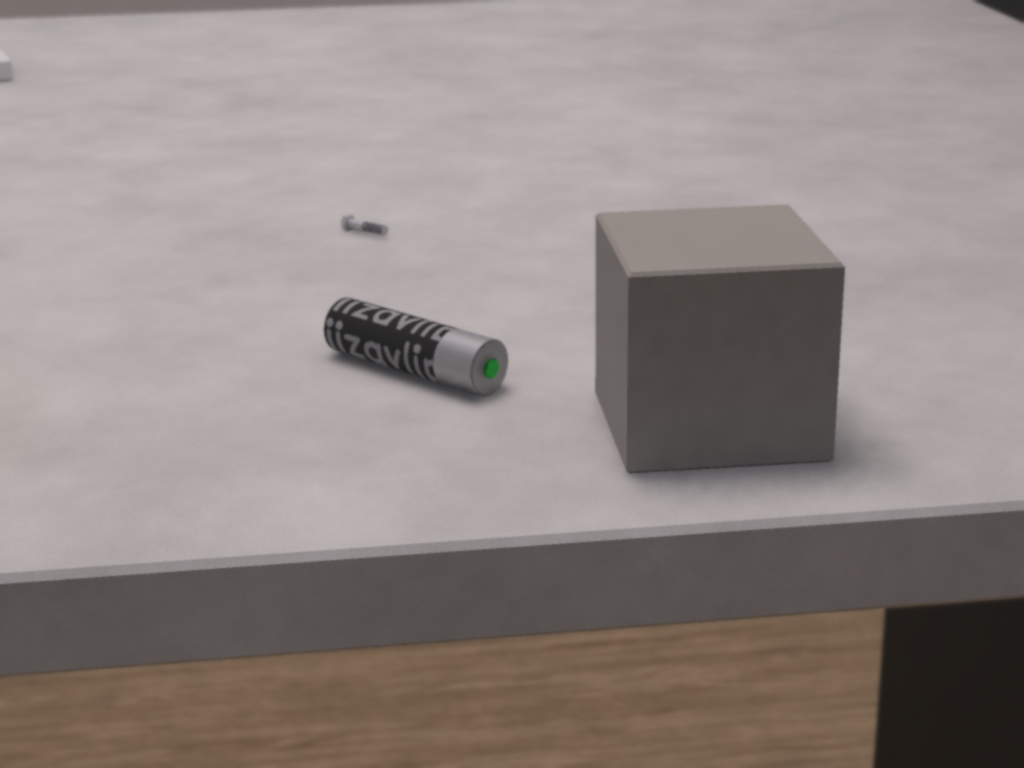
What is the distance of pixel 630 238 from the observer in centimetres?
49.2

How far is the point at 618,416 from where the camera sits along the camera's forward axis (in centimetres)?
49.3

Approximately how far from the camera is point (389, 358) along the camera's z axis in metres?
0.553

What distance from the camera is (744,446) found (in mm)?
485

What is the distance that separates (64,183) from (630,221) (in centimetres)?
36.5

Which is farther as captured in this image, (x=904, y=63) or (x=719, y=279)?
(x=904, y=63)

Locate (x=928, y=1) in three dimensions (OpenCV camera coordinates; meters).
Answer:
(0.285, -0.262, 1.188)

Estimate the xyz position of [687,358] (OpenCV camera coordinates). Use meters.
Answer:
(0.048, -0.007, 0.473)

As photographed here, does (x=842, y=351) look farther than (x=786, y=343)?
Yes

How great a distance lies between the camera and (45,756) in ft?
6.650

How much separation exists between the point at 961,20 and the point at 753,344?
72.0 cm

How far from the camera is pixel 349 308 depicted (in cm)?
56.6

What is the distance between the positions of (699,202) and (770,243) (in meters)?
0.255

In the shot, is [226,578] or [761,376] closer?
[226,578]

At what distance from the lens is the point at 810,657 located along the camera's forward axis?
2206 mm

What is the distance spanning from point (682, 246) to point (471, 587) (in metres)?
0.113

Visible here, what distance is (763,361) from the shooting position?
47.6 cm

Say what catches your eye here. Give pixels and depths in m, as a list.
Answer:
- battery (417, 346): 0.544 m
